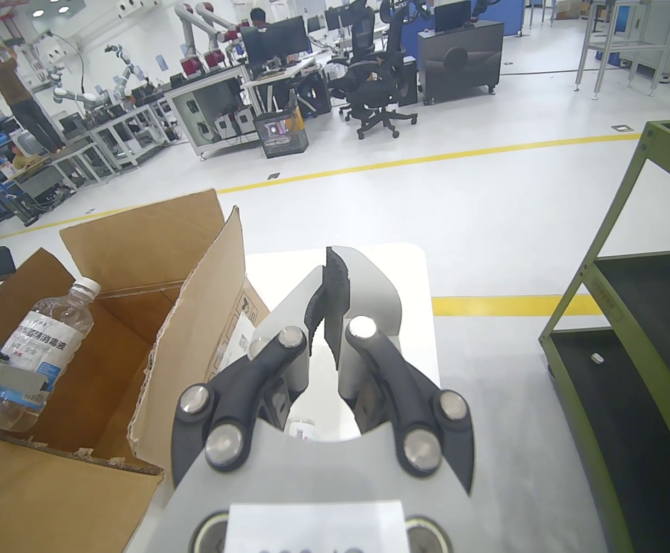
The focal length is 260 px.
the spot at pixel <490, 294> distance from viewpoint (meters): 1.16
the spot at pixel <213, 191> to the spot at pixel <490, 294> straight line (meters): 1.20
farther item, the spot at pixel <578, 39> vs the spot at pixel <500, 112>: spot at pixel <578, 39>
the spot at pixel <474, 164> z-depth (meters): 1.91
